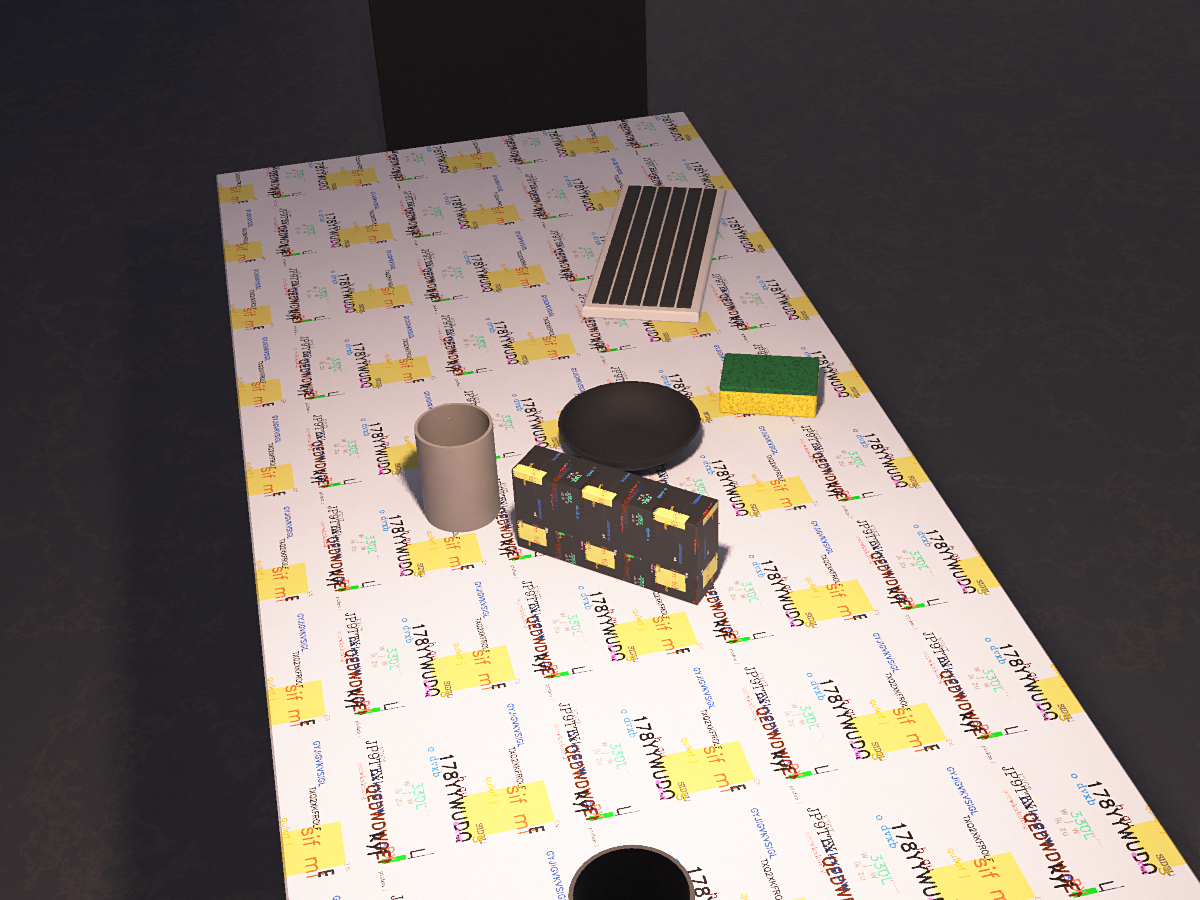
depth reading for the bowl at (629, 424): 1.64 m
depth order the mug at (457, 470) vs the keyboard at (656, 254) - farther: The keyboard
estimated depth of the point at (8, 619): 2.56 m
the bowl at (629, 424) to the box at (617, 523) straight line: 0.24 m
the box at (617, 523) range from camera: 1.41 m
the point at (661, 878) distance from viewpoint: 1.08 m
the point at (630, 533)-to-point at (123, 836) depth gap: 0.78 m
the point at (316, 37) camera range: 4.47 m
